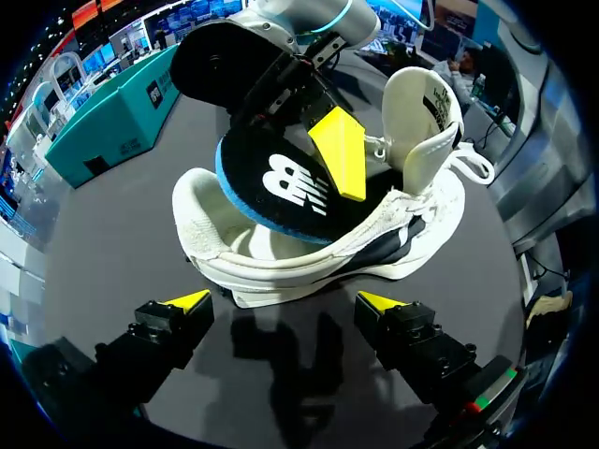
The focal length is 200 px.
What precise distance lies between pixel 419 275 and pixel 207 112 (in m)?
0.44

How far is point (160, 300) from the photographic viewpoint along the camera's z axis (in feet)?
0.55

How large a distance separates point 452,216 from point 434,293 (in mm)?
87

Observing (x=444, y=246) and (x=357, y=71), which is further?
(x=357, y=71)

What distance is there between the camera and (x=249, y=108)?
12.6 centimetres

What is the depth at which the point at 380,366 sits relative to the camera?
0.466 feet

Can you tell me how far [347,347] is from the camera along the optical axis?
154mm

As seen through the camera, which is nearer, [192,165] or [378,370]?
[378,370]

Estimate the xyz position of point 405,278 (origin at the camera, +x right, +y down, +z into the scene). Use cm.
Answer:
(12.0, 5.8, 18.1)

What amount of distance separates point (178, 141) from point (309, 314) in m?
0.33

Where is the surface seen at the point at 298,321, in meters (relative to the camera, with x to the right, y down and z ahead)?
(0.004, 0.090, 0.167)

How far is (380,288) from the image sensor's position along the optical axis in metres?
0.18

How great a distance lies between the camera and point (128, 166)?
0.26 metres

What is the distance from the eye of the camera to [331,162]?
0.08 metres

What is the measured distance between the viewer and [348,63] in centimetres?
47.6

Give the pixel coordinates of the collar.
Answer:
[202, 208]

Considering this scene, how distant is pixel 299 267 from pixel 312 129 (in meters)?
0.07

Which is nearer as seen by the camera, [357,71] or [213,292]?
[213,292]
